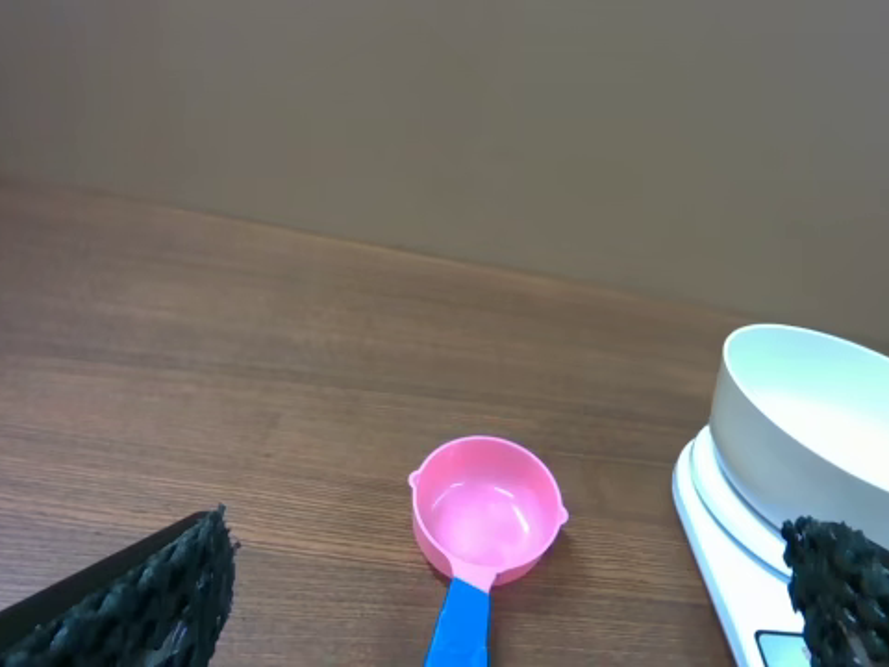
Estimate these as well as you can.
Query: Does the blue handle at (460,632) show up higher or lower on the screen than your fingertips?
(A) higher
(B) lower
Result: (B)
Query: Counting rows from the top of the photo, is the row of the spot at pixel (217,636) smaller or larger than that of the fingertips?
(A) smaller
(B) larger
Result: (B)
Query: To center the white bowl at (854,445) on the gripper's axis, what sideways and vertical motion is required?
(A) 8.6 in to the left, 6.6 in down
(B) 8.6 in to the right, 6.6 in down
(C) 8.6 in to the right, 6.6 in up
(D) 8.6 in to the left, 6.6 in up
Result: (B)
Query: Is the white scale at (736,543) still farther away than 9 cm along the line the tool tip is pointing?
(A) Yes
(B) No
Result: (A)
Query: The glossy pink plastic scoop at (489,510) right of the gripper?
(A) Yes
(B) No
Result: (B)
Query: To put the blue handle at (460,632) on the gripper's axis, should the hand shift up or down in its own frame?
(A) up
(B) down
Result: (B)
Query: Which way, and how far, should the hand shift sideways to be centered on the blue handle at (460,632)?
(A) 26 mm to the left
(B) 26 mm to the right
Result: (A)
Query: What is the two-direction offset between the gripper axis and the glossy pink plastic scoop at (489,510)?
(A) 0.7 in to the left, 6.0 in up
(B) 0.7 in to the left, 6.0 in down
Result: (B)
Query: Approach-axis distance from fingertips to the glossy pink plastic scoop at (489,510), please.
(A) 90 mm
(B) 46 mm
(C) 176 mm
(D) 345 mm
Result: (C)
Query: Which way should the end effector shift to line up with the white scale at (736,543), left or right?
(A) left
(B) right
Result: (B)
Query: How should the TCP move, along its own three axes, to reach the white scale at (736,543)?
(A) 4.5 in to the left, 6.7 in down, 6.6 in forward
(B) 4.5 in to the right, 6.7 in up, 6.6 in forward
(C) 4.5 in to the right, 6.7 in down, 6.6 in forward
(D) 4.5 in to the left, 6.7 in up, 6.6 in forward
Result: (C)
